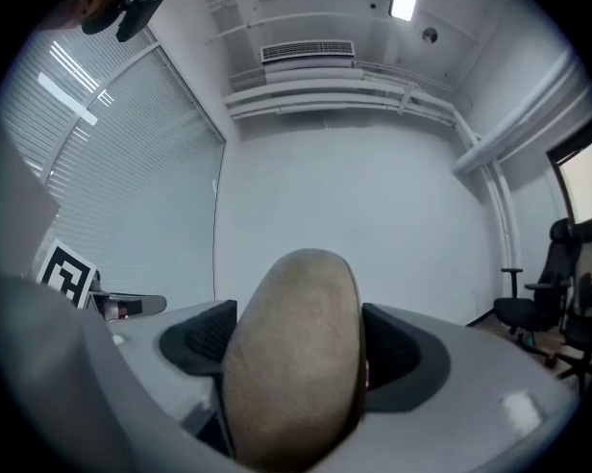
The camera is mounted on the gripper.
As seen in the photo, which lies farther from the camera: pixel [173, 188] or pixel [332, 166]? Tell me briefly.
pixel [332, 166]
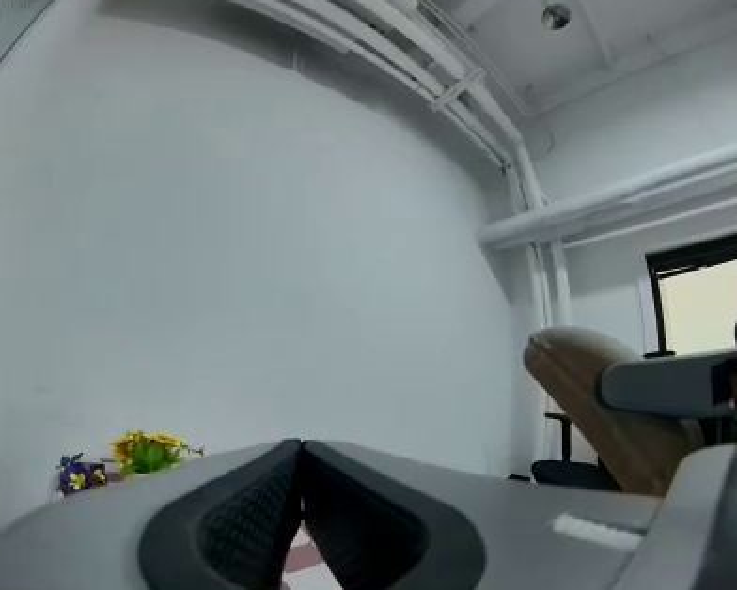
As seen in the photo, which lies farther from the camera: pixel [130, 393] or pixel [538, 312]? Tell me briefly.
pixel [538, 312]
